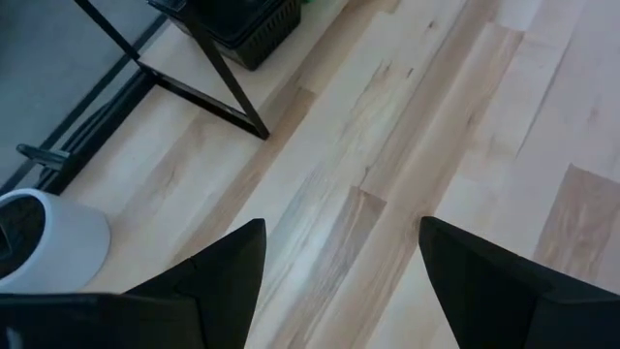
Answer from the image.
[request] up/down in my cam frame to face the white pot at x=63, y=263
[reply] It's down.
[request] How far in front of the tool tip does the white pot sit along the gripper's axis, ignoring sideways offset, in centimeters?
[reply] About 16 cm, forward only.
[request] In image terms, is the white pot left of the end effector? Return a boolean.
[reply] true
